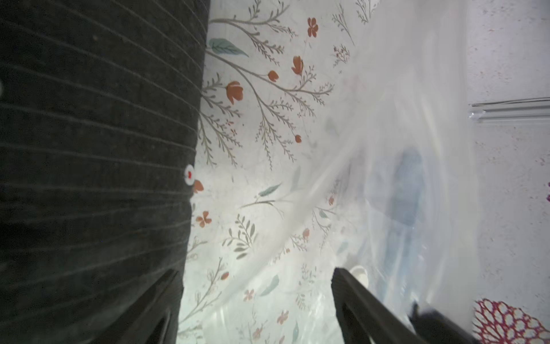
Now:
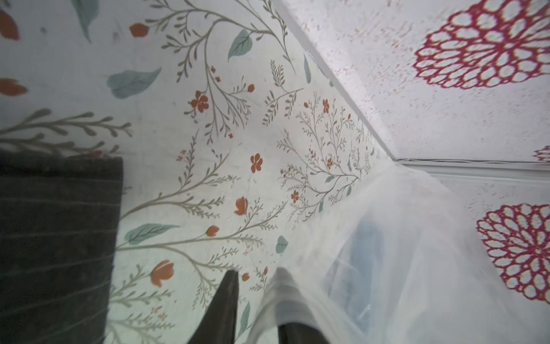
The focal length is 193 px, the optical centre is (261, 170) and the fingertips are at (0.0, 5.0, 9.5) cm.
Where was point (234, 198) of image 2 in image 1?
[292, 54]
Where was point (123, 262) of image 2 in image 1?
[208, 64]
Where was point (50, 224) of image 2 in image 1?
out of view
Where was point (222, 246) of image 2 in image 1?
[280, 96]
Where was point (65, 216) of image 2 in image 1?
out of view
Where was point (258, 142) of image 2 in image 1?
[315, 6]
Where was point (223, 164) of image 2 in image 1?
[284, 13]
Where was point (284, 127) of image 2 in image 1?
[339, 1]
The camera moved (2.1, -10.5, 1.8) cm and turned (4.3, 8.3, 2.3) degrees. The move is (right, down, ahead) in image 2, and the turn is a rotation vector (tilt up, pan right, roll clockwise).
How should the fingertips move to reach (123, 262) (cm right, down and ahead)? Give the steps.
Match in image 1: (208, 64)
Lens distortion: small
Without the rotation = (208, 64) rotated by (-4.3, -8.3, -2.3) degrees = (175, 80)
Parallax in y = 80 - 262 = -182 px
Pixels from centre = 80 - 170 = -90 px
Depth = (focal length · move down - pixels from centre · move ahead) / parallax = (193 · (-10.5) - (-90) · 1.8) / (-182) = (-2026.5 - (-162)) / (-182) = -1864.5 / (-182) = 10.2 cm
Right of the camera ≈ -7.3 cm
Down from the camera ≈ 4.6 cm
Offset = (right, down, depth) - fingertips = (-7.3, 4.6, 10.2) - (0.0, 5.0, 9.5) = (-7.3, -0.4, 0.7) cm
Between the fingers? no
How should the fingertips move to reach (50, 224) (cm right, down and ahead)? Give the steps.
Match in image 1: out of view, so can't triangulate
Estimated depth ≈ 8.5 cm
Right of the camera = (x - centre x) · depth / focal length = (50 - 261) · 8.5 / 193 = -9.3 cm
Down from the camera = (y - centre y) · depth / focal length = (224 - 170) · 8.5 / 193 = 2.4 cm
Offset = (right, down, depth) - fingertips = (-9.3, 2.4, 8.5) - (0.0, 5.0, 9.5) = (-9.3, -2.6, -1.0) cm
Between the fingers? no
